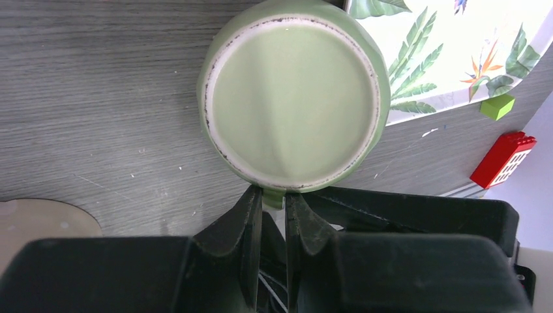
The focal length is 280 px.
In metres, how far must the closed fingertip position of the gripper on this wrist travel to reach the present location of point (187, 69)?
0.10

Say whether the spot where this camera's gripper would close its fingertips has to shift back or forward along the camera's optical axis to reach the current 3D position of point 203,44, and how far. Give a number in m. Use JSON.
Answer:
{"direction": "forward", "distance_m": 0.026}

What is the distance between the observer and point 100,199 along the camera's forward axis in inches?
8.25

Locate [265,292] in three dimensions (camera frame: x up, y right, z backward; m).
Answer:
(-0.113, -0.009, -0.236)

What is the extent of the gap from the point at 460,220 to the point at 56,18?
21.6cm

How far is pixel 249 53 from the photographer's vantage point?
0.343 feet

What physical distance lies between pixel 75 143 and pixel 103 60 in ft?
0.19

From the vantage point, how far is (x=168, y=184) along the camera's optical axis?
0.751 ft

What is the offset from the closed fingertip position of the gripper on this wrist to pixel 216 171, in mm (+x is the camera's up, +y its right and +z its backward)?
(6, -49, -94)

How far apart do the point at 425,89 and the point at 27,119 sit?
0.34 metres

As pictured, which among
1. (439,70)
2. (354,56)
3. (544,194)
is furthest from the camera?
(544,194)

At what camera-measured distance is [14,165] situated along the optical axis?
0.17 m

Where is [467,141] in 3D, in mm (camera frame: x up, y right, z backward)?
(26, 295, -430)

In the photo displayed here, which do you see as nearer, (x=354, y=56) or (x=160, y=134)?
(x=354, y=56)

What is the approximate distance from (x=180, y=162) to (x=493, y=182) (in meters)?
0.55

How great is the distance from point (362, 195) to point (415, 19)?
0.572ft

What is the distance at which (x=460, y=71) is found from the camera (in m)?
0.31

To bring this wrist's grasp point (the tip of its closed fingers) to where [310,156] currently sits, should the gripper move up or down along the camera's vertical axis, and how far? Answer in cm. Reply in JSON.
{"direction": "up", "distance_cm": 1.8}

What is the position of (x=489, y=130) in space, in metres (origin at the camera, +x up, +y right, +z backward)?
(0.045, 0.339, -0.444)

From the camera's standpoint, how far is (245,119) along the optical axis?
117 mm

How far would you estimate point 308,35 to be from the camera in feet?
0.33

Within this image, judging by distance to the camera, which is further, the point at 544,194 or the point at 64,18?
the point at 544,194

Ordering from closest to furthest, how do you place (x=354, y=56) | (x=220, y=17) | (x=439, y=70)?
(x=354, y=56) < (x=220, y=17) < (x=439, y=70)

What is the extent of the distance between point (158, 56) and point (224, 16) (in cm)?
4.7

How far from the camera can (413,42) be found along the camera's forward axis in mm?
248

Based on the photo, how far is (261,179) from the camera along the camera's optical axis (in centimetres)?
12.8

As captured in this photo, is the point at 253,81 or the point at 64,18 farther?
the point at 64,18
